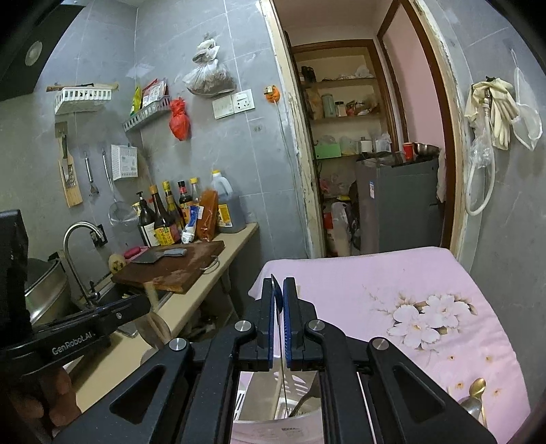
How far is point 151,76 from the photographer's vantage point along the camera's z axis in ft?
2.28

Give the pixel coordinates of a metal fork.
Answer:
(281, 345)

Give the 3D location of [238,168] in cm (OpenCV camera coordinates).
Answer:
(-14.4, -24.6, 80.4)

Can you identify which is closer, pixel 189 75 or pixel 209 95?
pixel 189 75

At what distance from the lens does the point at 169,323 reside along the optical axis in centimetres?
37.3

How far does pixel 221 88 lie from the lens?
0.64 m

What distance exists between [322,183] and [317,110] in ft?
2.37

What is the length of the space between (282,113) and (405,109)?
1.37m

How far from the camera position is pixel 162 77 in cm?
69.3

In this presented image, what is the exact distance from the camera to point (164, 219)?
29.90 inches

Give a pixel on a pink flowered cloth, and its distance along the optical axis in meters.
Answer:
(392, 290), 0.355 meters

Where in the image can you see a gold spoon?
[476, 388]

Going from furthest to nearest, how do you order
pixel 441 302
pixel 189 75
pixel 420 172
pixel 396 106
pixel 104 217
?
pixel 396 106, pixel 420 172, pixel 104 217, pixel 189 75, pixel 441 302

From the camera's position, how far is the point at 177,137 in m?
0.74

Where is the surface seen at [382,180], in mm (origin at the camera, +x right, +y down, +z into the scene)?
(588, -269, 1012)

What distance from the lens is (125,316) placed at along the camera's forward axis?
125 millimetres

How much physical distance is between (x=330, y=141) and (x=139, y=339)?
2022 mm

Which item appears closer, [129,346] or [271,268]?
[129,346]

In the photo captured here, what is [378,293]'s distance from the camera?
14.20 inches

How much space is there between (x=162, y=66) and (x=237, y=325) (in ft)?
3.74
